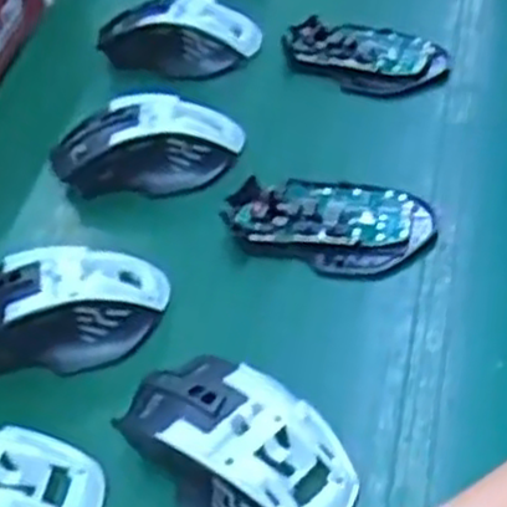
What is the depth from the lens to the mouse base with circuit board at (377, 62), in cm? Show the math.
Edge pixels: (282, 46), (449, 73)
Physical span parallel to the image plane ~ 11.7 cm
Span in the image = sqrt((449 - 282)**2 + (73 - 46)**2) = 169 px
Focal length ~ 880 px
Distance = focal length * physical span / span in the image = 880 * 11.7 / 169 = 60.9 cm
